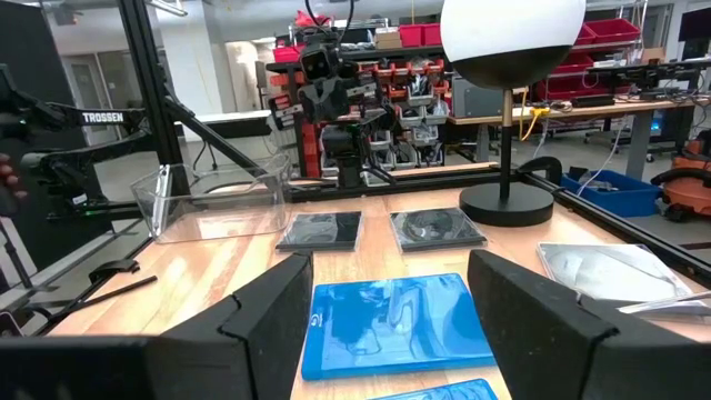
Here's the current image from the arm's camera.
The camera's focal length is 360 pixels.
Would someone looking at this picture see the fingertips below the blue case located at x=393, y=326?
no
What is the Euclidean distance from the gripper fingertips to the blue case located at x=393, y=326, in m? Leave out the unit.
0.277
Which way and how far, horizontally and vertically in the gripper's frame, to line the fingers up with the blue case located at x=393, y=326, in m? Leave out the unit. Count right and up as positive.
[0.026, -0.189]
